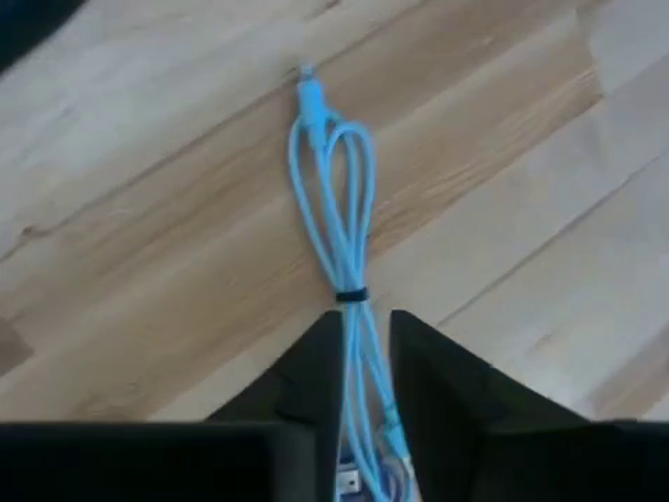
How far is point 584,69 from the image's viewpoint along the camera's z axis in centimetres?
21.0

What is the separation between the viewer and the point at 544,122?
0.207 m

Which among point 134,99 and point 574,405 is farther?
point 574,405

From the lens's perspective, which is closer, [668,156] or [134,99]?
[134,99]

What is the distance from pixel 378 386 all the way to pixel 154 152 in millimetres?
130

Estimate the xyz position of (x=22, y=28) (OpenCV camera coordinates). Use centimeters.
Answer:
(-9.7, -6.9, 13.8)

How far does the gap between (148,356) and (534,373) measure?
184 mm

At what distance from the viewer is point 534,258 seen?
0.715ft

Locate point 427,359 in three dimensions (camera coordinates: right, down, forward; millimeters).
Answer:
(16, 19, 78)

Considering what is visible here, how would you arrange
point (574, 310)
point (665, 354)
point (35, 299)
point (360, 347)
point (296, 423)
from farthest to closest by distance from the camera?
point (665, 354) > point (574, 310) > point (360, 347) > point (35, 299) > point (296, 423)

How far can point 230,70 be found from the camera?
0.160m

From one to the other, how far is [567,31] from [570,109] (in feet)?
0.111

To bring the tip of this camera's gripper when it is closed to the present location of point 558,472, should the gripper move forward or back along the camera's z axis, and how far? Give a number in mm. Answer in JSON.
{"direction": "back", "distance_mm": 68}

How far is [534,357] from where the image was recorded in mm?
229

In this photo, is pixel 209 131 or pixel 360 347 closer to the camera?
pixel 209 131

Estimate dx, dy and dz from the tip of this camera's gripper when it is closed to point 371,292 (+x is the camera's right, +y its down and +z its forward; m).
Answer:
(0.007, -0.003, 0.083)

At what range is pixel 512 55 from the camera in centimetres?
19.6

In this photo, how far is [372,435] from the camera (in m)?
0.195

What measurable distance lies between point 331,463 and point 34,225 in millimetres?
131

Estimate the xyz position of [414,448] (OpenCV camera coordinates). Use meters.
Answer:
(0.015, 0.038, 0.086)

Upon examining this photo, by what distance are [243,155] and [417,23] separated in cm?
8.8

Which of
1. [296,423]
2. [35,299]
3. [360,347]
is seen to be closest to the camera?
[296,423]

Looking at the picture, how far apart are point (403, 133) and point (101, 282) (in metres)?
0.128

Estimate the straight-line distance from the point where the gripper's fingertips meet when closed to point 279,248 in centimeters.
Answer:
7.6

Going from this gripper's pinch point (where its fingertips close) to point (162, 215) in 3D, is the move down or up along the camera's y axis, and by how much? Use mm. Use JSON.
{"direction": "up", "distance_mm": 33}

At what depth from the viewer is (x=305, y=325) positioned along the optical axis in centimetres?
18.6

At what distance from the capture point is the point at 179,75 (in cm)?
15.5
